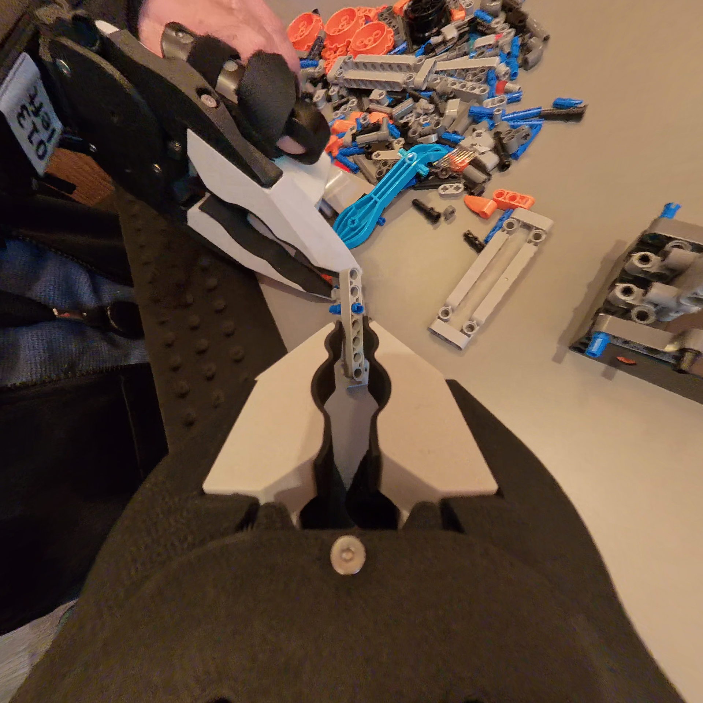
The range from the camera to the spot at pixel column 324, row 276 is 20.3 cm.
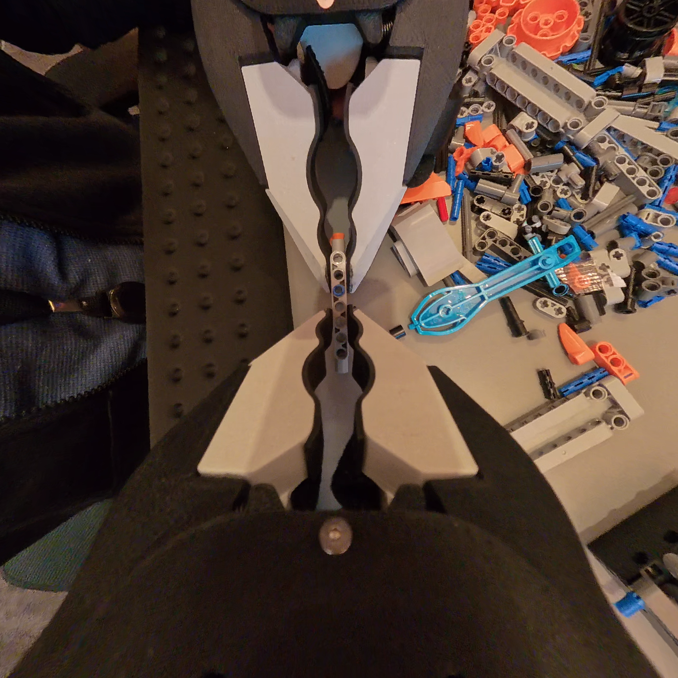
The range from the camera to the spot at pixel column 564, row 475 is 15.0 cm.
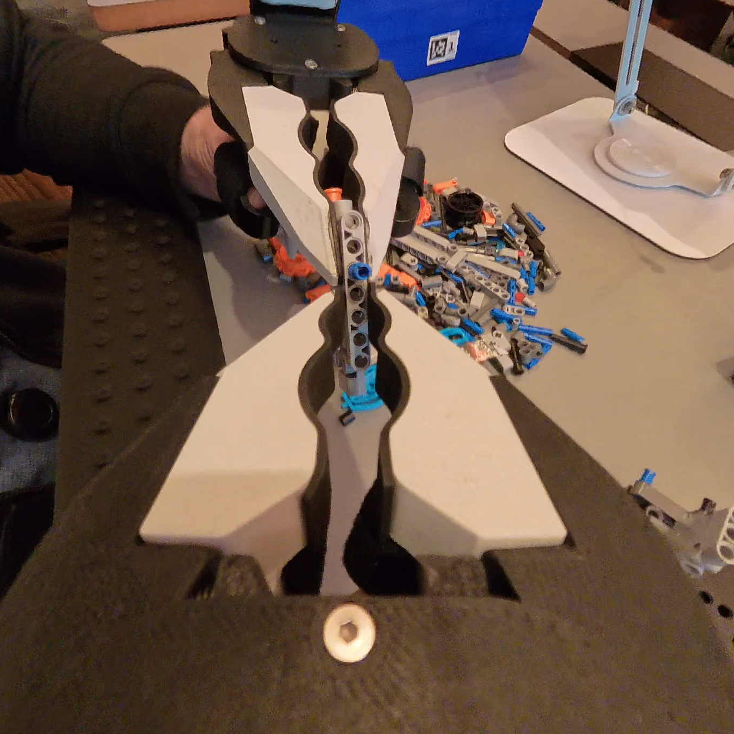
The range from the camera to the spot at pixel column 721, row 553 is 16.9 cm.
